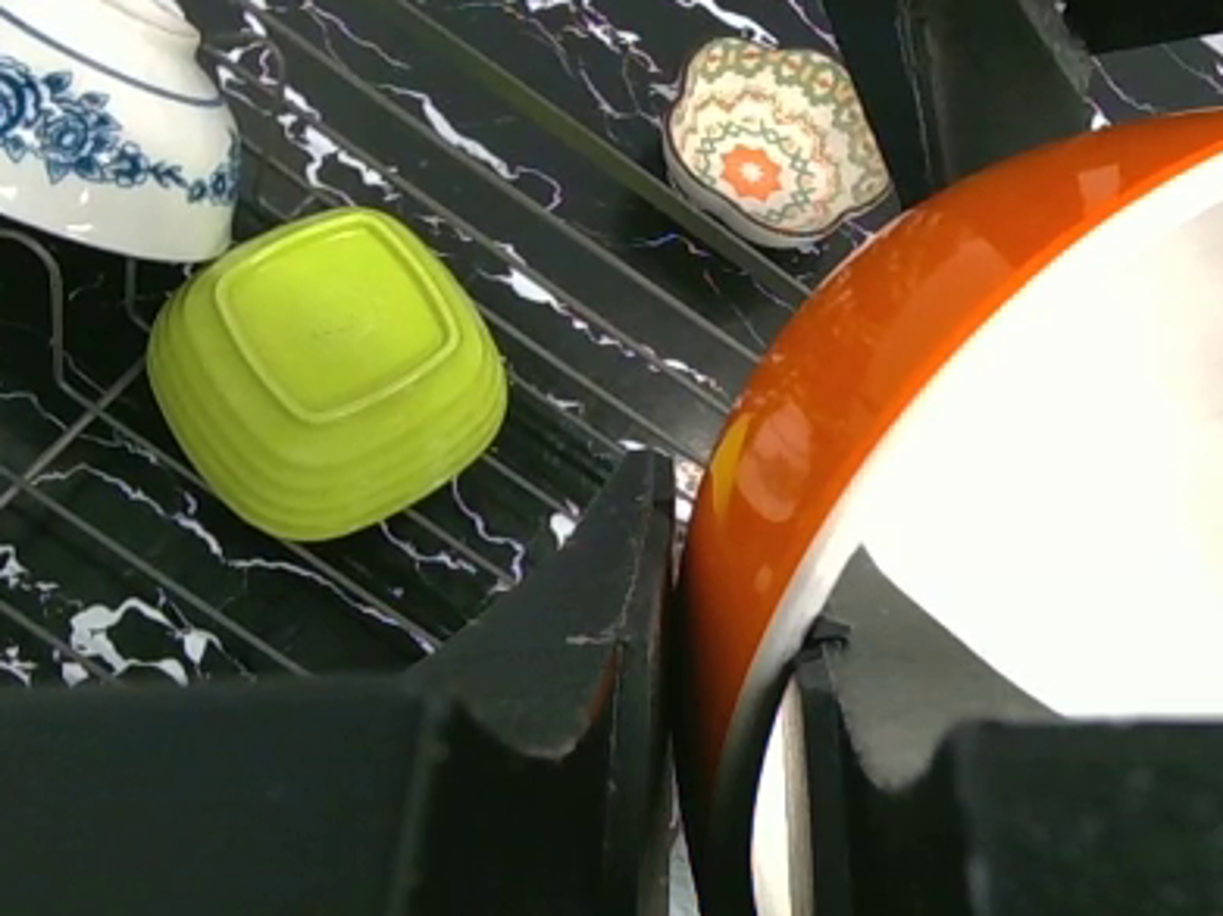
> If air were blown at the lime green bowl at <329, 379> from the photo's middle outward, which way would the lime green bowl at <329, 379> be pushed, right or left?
Left
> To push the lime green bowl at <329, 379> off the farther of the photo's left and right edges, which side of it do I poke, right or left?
Left
